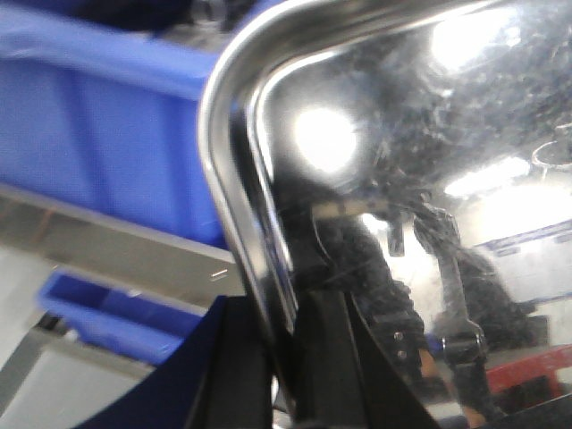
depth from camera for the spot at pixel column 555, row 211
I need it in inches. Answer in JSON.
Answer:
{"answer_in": 5.5}
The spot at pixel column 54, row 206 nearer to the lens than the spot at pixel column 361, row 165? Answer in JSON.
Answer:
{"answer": false}
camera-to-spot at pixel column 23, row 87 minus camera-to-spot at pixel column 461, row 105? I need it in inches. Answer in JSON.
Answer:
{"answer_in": 6.1}
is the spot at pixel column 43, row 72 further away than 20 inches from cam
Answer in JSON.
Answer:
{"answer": false}
